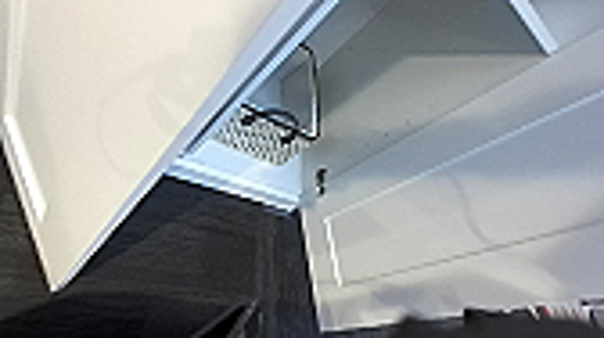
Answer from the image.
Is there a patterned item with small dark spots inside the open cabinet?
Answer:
Yes, a patterned item with small dark spots is inside it.
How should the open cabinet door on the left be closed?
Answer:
Push it gently and steadily, making sure that nothing is caught in its path.
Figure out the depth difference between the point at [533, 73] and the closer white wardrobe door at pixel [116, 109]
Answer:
0.332 m.
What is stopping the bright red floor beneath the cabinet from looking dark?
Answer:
Nothing; the floor is dark, not red.
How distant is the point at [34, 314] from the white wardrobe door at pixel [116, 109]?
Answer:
0.579 m.
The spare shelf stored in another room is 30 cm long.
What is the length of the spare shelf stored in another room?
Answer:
30 cm
